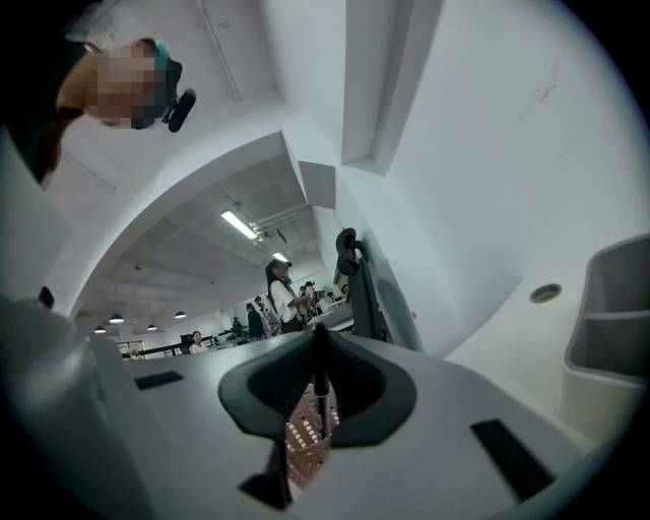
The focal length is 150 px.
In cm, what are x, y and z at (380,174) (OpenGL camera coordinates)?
(26.0, 40.9, -65.6)

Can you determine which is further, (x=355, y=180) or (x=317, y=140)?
(x=317, y=140)

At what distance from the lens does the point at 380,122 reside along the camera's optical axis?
482mm

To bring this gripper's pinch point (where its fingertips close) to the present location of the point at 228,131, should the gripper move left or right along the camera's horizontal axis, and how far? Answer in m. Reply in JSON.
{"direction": "left", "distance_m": 0.866}

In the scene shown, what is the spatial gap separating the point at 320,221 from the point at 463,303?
91.15 inches

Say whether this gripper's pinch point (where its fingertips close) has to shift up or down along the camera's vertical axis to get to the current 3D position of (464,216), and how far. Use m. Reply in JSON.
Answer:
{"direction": "up", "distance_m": 0.181}

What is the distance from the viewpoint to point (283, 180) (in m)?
2.607

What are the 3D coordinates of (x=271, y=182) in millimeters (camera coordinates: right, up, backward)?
(-998, 1420, -2560)

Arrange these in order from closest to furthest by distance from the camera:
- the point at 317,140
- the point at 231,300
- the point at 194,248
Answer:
the point at 317,140 → the point at 194,248 → the point at 231,300

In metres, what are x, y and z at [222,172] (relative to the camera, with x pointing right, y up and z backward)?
(-0.864, 0.733, -1.041)

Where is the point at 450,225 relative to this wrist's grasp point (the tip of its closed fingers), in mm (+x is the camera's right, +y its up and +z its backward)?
(425, 166, -320)

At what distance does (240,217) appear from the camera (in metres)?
2.828

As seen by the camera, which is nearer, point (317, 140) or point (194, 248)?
point (317, 140)

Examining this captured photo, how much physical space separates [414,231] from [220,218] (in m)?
3.828

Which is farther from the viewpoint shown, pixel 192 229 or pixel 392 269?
pixel 192 229

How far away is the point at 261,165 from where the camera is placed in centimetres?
216.1

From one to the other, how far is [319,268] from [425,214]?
4.939m

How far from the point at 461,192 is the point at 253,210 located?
352.8 cm

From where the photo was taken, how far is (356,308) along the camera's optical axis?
693 millimetres

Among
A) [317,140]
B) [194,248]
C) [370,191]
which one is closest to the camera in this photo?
[370,191]

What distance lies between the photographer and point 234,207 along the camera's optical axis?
2436 mm

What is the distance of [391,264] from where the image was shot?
21.89 inches

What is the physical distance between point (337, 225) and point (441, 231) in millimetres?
1022

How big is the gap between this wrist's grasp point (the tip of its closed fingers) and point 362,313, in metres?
0.508

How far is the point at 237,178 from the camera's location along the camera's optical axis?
222.2cm

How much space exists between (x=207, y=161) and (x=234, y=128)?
0.427m

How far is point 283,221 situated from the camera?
3316mm
